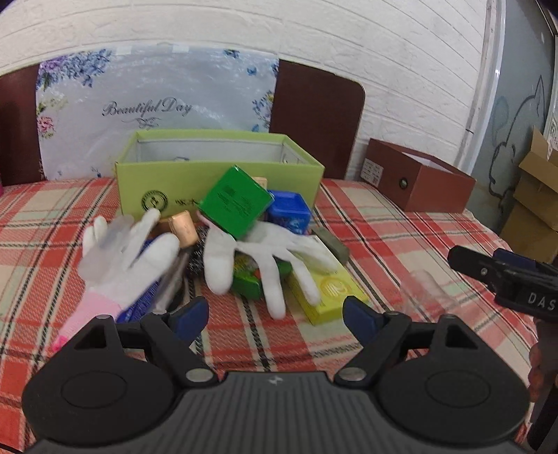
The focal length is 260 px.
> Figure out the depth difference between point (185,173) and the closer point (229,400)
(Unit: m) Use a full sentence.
From the camera, point (185,173) is more distant than point (229,400) by 0.245 m.
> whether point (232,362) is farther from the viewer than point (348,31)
no
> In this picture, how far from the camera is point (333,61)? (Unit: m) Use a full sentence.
Point (333,61) sits 0.459 m from the camera.
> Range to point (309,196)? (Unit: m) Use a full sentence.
Point (309,196) sits 0.379 m from the camera.
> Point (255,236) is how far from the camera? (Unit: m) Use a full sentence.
From the viewpoint of this photo, point (255,236) is 0.288 m away.
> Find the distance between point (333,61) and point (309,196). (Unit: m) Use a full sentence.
The direct distance between point (333,61) and point (309,196) works out to 0.337 m.
